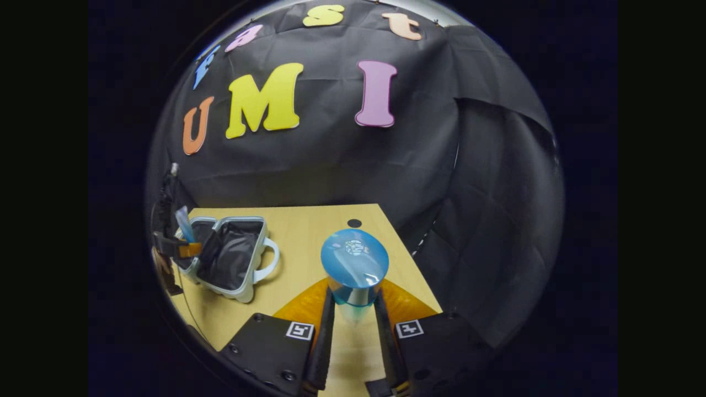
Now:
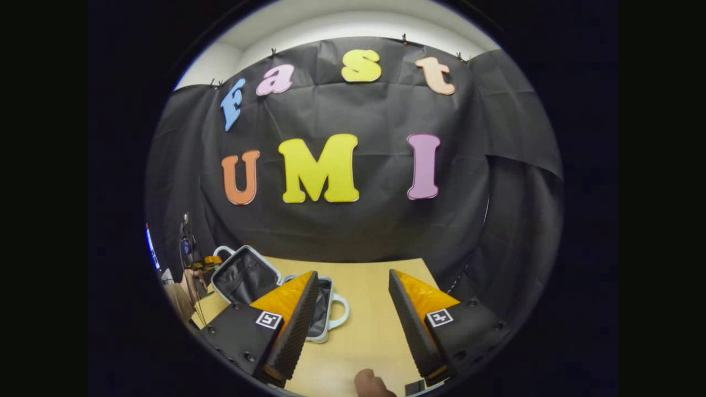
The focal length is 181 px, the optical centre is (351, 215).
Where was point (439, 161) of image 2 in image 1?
[396, 90]
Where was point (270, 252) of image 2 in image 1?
[214, 203]
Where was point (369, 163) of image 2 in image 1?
[314, 89]
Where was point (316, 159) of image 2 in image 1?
[260, 88]
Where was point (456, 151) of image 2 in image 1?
[417, 85]
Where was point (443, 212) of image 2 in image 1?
[402, 149]
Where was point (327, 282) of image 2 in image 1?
[260, 224]
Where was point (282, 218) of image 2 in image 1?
[224, 158]
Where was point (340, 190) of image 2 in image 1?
[279, 116]
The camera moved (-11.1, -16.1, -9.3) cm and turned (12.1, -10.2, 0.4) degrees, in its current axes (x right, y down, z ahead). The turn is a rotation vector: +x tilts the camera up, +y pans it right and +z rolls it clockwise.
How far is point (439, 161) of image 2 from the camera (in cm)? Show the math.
In image 1: (396, 90)
Lens distortion: too large to triangulate
Estimated depth ≈ 70.5 cm
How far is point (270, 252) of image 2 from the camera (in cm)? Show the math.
In image 1: (214, 203)
Lens distortion: too large to triangulate
Estimated depth ≈ 98.0 cm
